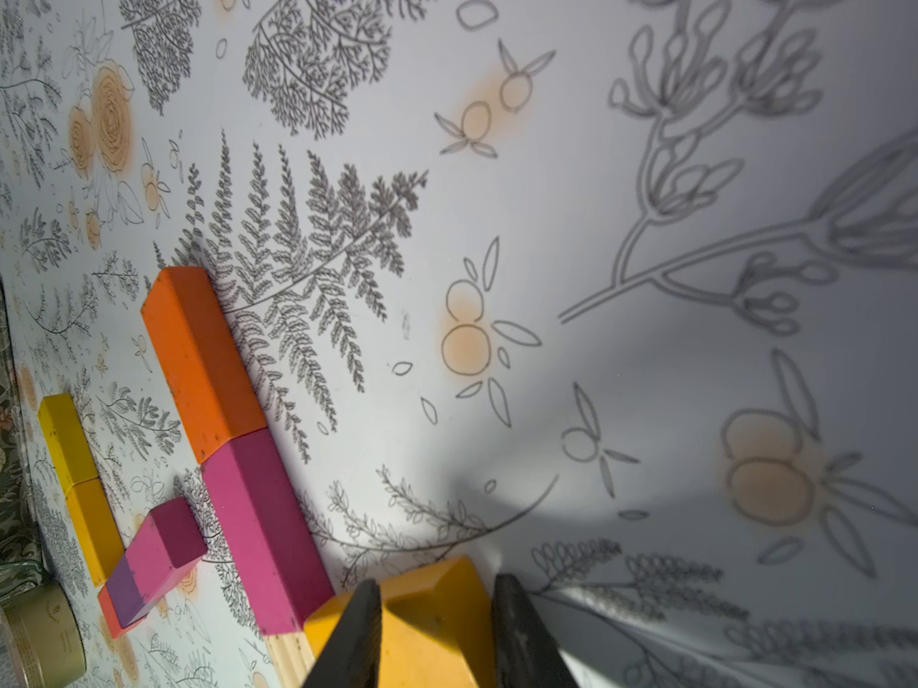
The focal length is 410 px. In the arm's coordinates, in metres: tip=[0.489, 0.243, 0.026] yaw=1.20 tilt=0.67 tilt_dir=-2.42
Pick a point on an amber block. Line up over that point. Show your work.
Amber block: at (431, 651)
Going straight down, the gripper lands at: (435, 600)
Offset right in the picture: about 0.001 m
Offset up in the picture: about -0.010 m
Picture right, in the arm's axes = (cos(yaw), sin(yaw)) = (cos(1.20), sin(1.20)) = (0.362, 0.932)
Picture up, in the arm's axes = (-sin(yaw), cos(yaw)) = (-0.932, 0.362)
Move = offset right * picture right + offset up * picture up = 0.001 * (0.362, 0.932) + (-0.010) * (-0.932, 0.362) = (0.010, -0.003) m
Goal = tip + move = (0.489, 0.243) + (0.010, -0.003) = (0.499, 0.240) m
Distance to move = sqrt(0.010^2 + (-0.003)^2) = 0.010 m
Already lined up (within 0.02 m)? 0.010 < 0.02, so yes
